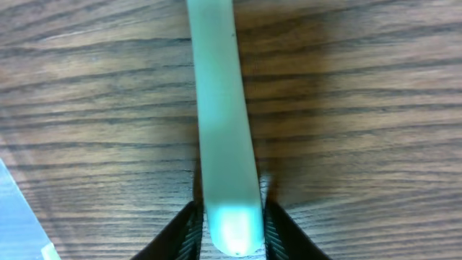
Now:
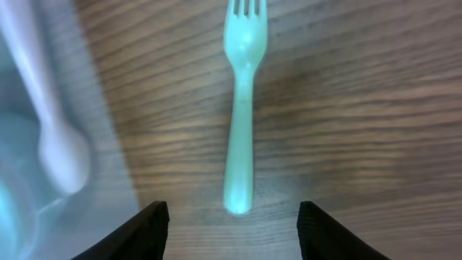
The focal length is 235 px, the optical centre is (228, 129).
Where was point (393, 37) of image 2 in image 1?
out of view
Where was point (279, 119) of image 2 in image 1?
[326, 26]
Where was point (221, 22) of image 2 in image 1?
out of view
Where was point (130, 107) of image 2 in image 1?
out of view
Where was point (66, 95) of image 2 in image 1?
out of view
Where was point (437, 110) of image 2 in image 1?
out of view
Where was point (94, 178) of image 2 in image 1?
out of view
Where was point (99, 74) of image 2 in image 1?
out of view
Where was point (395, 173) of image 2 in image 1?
out of view
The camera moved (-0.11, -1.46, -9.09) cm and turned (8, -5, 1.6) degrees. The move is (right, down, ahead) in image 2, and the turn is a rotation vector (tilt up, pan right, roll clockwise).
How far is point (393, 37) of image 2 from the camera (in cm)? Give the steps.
In image 1: out of view, so can't triangulate
Estimated depth: about 13.6 cm
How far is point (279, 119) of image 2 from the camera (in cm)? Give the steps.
In image 1: (326, 26)
Lens distortion: small
Corrected for the turn = (326, 26) rotated by (-8, 5, -1.6) degrees = (343, 57)
Disparity in x = 343 - 279 = 64 px
Pixels from centre = 343 - 228 = 115 px
Depth = (focal length * move right - pixels from centre * move ahead) / disparity = (235 * (-0.11) - 115 * (-9.09)) / 64 = (-25.85 - (-1045.35)) / 64 = 1019.5 / 64 = 15.9 cm
